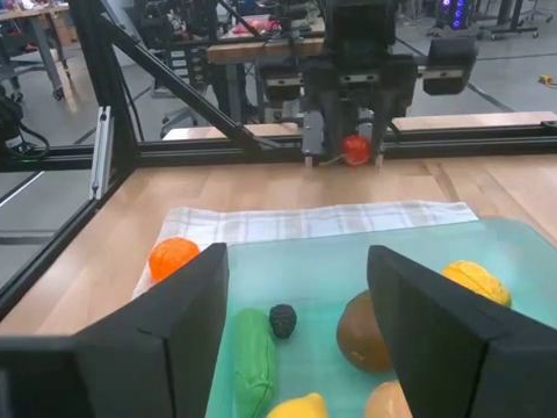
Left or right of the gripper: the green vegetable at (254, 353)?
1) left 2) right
1
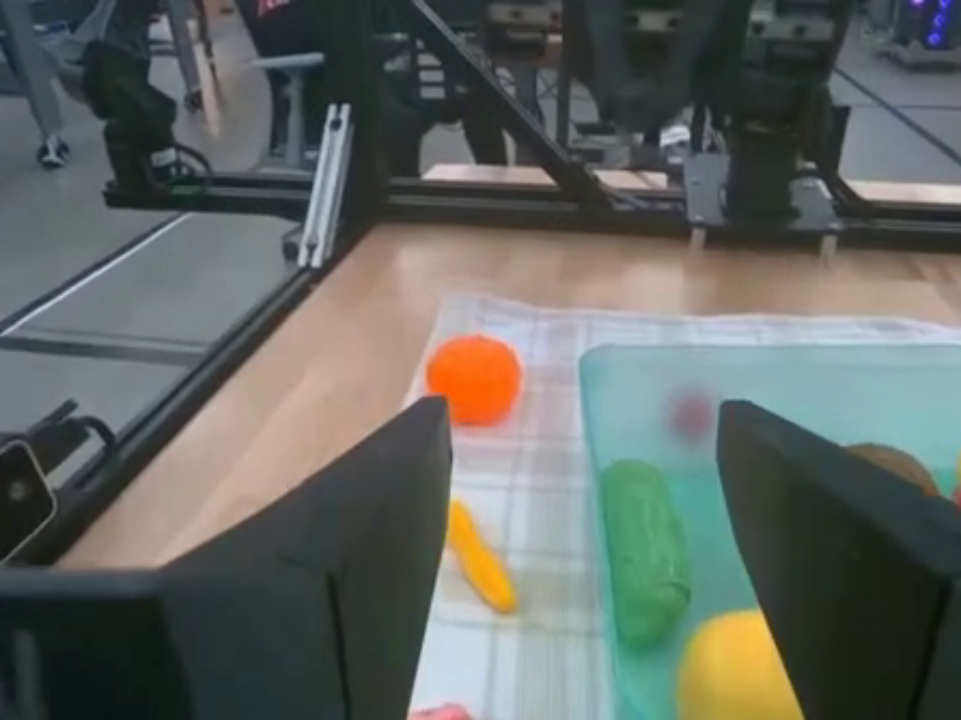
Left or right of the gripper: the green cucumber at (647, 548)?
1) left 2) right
2
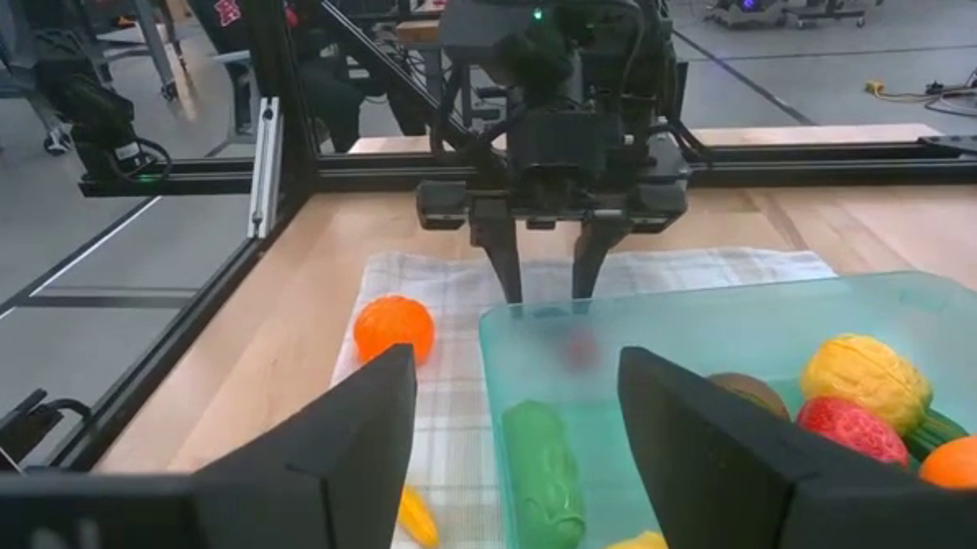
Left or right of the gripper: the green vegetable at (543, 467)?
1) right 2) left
1
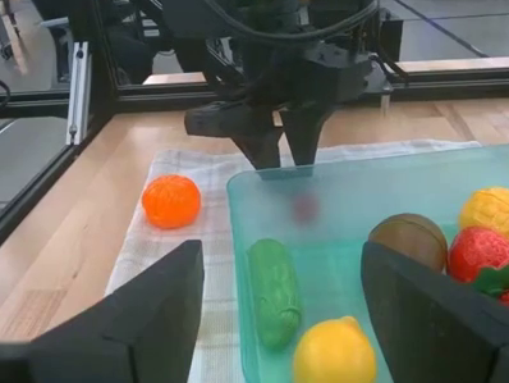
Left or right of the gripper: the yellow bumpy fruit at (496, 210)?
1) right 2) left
1
